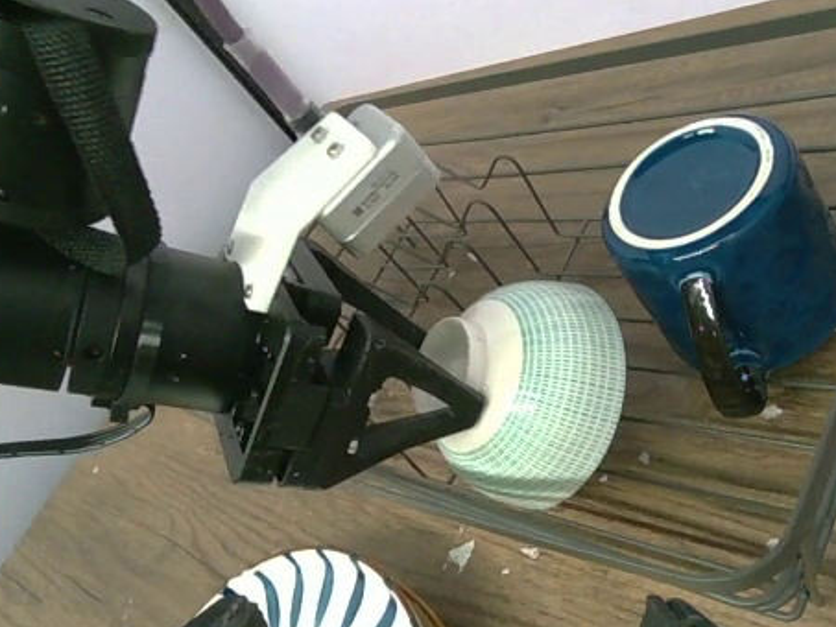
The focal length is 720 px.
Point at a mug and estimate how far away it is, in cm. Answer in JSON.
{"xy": [716, 225], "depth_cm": 27.9}
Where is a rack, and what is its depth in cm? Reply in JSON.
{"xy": [705, 502], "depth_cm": 33.3}
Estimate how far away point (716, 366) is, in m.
0.288
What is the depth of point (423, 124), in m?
0.702
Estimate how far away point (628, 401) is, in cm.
38.7
